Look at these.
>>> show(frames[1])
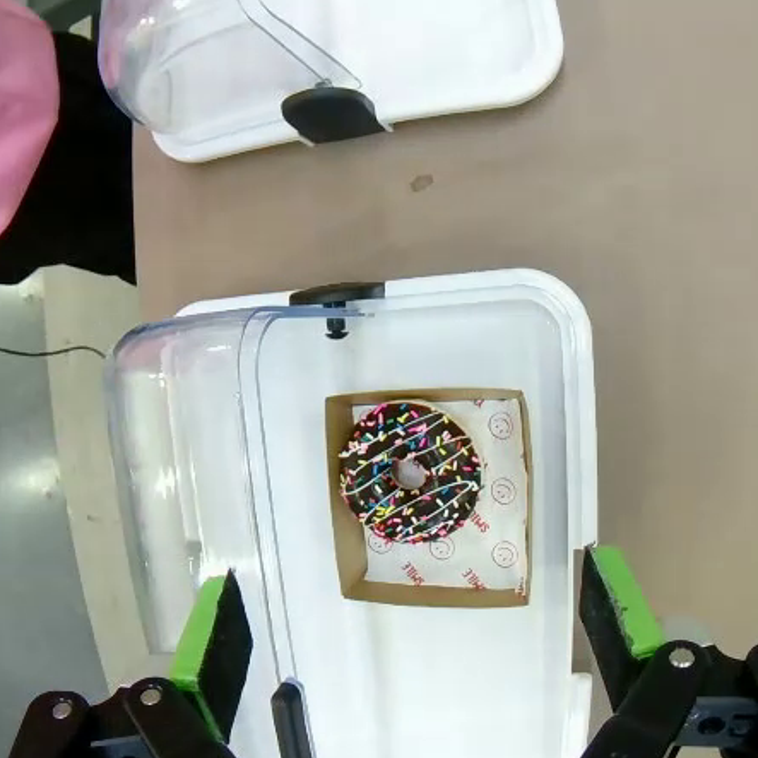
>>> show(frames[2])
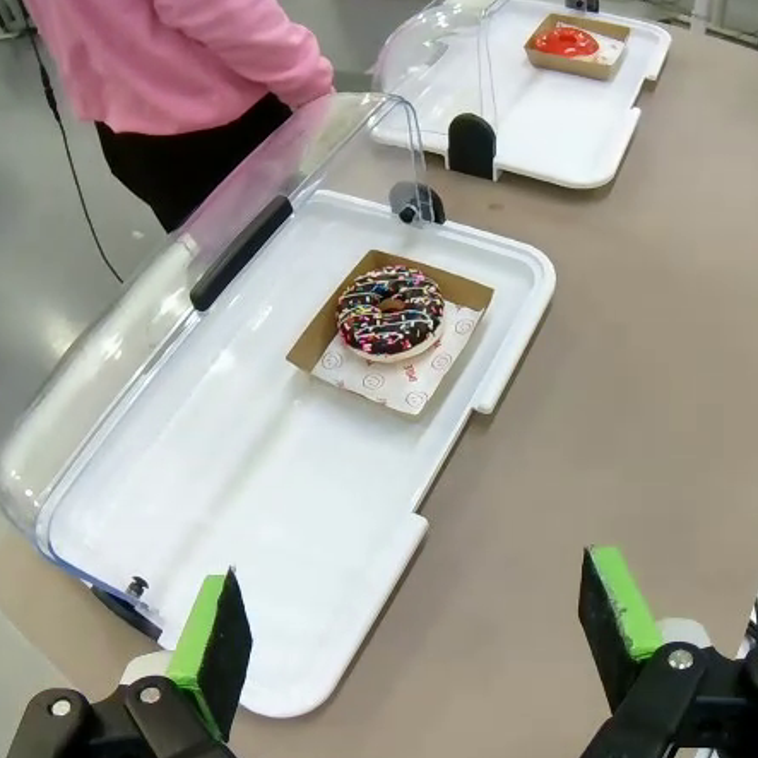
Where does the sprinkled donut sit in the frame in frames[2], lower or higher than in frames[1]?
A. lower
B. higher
B. higher
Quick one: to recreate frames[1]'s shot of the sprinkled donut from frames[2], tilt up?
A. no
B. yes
B. yes
